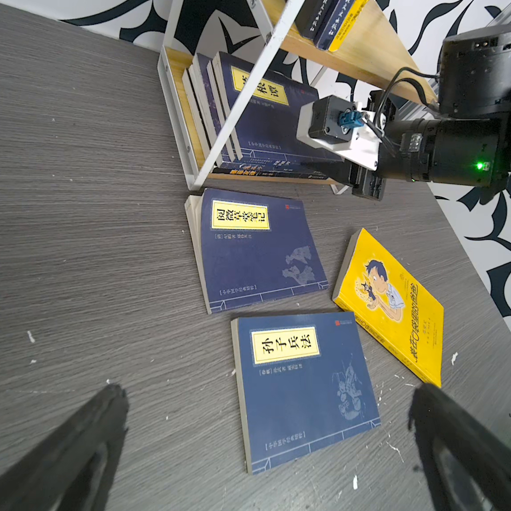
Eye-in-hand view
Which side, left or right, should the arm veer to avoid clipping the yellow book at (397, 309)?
Left

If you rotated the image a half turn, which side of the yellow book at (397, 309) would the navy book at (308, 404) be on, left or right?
Right

